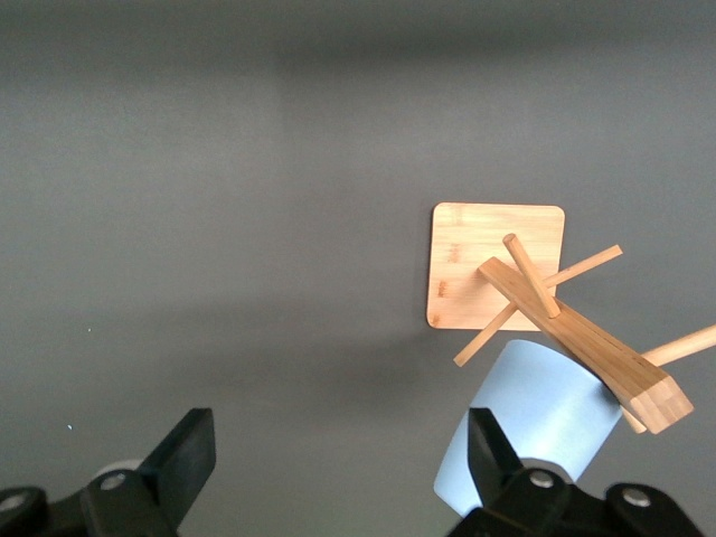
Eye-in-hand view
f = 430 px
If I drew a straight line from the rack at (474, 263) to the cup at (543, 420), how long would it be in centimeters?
31.4
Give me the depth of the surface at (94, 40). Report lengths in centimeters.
50.9
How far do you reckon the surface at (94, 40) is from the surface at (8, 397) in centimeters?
49.3
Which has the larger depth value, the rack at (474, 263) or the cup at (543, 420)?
rack
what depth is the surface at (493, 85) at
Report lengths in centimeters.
51.0
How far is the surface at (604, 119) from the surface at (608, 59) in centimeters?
6.7
